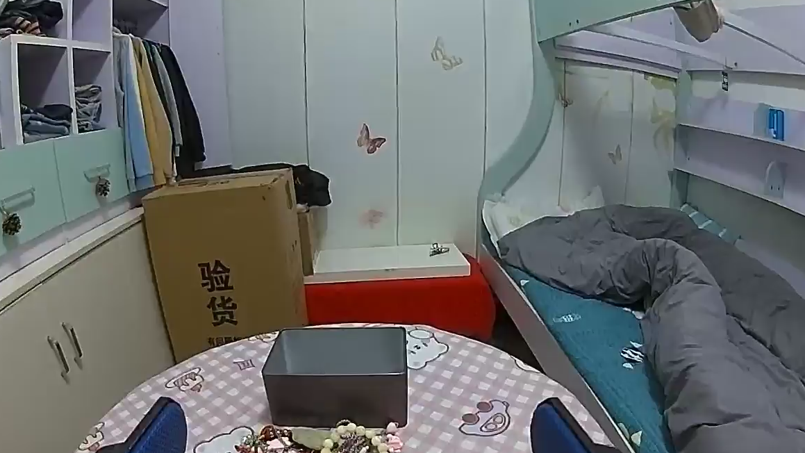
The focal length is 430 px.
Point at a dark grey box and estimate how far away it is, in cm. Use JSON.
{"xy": [324, 376], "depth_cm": 40.3}
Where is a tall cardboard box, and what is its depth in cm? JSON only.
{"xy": [224, 238], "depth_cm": 123.2}
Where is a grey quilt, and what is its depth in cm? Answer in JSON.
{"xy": [722, 342], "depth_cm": 65.9}
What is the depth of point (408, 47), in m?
1.647
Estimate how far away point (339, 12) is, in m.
1.589
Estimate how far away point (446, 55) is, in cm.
165.7
